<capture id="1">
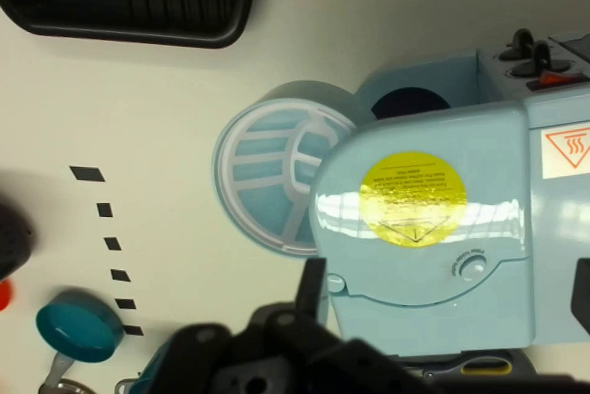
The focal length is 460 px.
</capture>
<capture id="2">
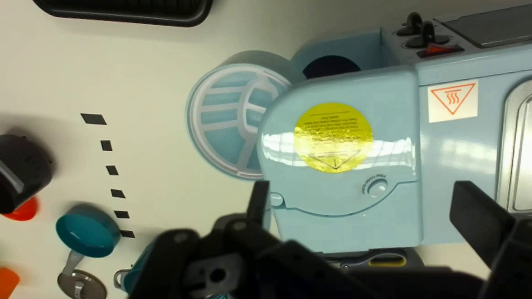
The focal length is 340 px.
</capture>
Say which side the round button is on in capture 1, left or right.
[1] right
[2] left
1

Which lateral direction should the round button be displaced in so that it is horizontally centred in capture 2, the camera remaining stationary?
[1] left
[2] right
1

